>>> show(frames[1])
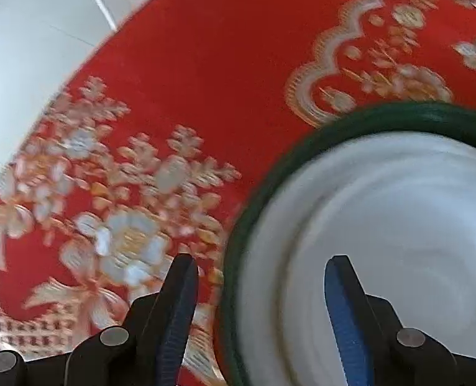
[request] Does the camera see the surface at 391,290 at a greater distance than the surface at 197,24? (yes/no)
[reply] no
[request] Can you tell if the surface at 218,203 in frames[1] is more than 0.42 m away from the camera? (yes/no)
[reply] no
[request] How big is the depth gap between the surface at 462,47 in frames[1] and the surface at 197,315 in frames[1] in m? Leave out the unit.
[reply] 0.042
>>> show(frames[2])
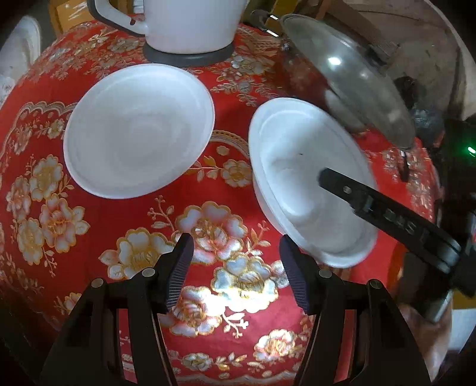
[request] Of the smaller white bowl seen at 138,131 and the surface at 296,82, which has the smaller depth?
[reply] smaller white bowl seen at 138,131
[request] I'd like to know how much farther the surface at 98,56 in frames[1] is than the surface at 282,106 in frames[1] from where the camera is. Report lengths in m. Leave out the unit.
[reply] 0.046
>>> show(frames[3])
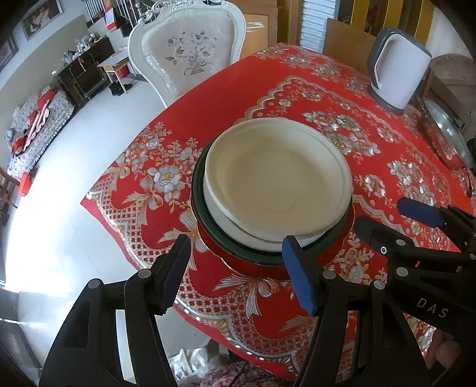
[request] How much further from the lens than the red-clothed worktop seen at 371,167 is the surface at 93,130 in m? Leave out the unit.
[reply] 1.257
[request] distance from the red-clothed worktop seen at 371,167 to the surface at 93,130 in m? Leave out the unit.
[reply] 2.353
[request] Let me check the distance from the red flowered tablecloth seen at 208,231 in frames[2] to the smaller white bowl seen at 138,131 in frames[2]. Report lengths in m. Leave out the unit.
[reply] 0.117
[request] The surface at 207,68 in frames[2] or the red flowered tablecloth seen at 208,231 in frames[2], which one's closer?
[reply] red flowered tablecloth seen at 208,231 in frames[2]
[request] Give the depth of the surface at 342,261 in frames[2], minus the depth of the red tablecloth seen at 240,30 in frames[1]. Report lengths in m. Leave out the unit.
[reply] -0.169
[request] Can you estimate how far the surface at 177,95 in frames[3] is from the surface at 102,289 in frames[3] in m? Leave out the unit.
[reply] 0.815
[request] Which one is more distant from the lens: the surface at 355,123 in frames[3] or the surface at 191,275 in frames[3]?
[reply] surface at 355,123 in frames[3]
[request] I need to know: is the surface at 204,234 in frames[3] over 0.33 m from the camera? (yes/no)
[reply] no
